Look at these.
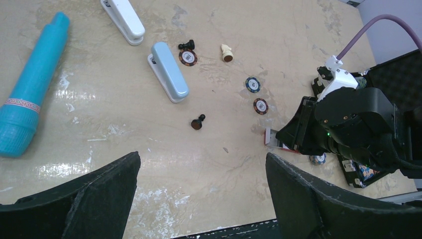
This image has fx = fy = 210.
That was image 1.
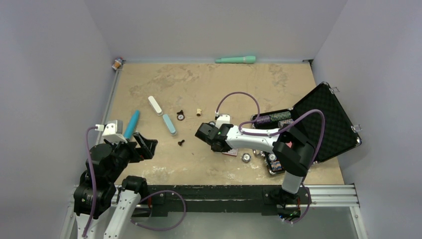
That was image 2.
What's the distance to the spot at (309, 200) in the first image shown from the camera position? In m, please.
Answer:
0.083 m.
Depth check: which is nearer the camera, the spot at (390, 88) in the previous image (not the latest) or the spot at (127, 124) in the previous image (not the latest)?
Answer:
The spot at (127, 124) in the previous image (not the latest).
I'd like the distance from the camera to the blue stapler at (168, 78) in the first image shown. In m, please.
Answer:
0.371 m.
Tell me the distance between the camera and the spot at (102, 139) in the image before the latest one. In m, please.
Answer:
0.337 m.
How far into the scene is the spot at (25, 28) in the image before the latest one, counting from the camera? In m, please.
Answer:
0.335 m.
